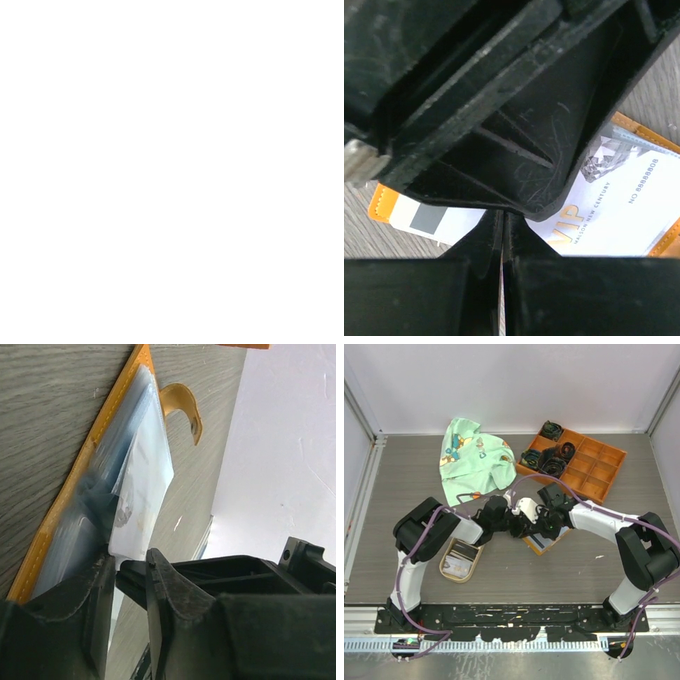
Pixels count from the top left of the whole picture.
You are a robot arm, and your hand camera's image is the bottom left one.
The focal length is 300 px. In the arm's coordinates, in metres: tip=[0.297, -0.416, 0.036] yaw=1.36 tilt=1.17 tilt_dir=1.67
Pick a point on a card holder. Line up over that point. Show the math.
Card holder: pixel (45, 547)
Spot straight below the gripper: (91, 539)
Gap right in the image ≈ -0.035 m
Gap up in the image ≈ 0.021 m (as if seen from straight overhead; perspective puts the point's pixel below the landing spot)
Image right, in the arm's axes = (cos(yaw), sin(yaw)) = (cos(1.36), sin(1.36)) = (0.209, 0.978)
Image up, in the arm's axes = (-sin(yaw), cos(yaw)) = (-0.978, 0.209)
Move = gap right × image right + gap up × image up = -0.035 × (0.209, 0.978) + 0.021 × (-0.978, 0.209) = (-0.028, -0.030) m
New position = tip + move = (0.297, -0.416) + (-0.028, -0.030) = (0.269, -0.446) m
Length of the move = √((-0.028)² + (-0.030)²) = 0.041 m
Lined up before the move (within 0.02 m)? 0.041 ≥ 0.02, so no
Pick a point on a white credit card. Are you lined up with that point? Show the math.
White credit card: pixel (143, 484)
Spot straight below the gripper: (91, 539)
Gap right in the image ≈ 0.043 m
Gap up in the image ≈ 0.012 m
Image right, in the arm's axes = (cos(yaw), sin(yaw)) = (cos(1.36), sin(1.36)) = (0.209, 0.978)
Image up, in the arm's axes = (-sin(yaw), cos(yaw)) = (-0.978, 0.209)
Move = gap right × image right + gap up × image up = 0.043 × (0.209, 0.978) + 0.012 × (-0.978, 0.209) = (-0.003, 0.045) m
New position = tip + move = (0.297, -0.416) + (-0.003, 0.045) = (0.294, -0.371) m
Length of the move = √((-0.003)² + 0.045²) = 0.045 m
Lined up (within 0.02 m)? 0.045 ≥ 0.02, so no
